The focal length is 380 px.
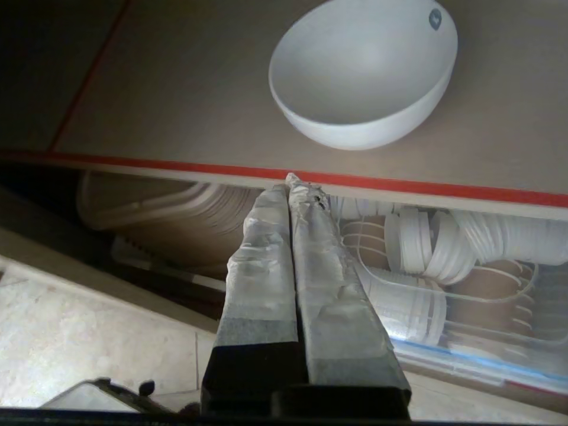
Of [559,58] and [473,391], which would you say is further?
[473,391]

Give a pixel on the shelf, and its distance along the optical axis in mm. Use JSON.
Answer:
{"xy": [207, 100], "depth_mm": 354}

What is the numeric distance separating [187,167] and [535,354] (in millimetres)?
364

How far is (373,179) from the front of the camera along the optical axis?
0.274m

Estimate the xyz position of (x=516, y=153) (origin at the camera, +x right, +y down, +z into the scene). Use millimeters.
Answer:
(148, -38, 252)

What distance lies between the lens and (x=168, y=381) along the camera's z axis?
2.507ft

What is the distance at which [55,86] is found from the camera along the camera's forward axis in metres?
0.444

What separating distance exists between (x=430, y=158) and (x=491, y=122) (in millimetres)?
47

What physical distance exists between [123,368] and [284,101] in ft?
2.549

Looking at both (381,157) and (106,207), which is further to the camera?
(106,207)

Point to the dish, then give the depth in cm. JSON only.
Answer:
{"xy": [358, 83], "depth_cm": 28.3}

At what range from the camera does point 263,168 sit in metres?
0.305

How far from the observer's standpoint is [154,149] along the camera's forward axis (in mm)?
350

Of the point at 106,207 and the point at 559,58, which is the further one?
the point at 106,207

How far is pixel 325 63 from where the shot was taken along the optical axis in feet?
0.933

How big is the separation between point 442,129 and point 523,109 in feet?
0.167

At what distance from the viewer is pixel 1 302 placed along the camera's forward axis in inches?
38.89

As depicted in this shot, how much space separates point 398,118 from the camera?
21.9 centimetres

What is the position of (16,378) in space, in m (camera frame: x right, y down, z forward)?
(-0.646, 0.401, 0.860)
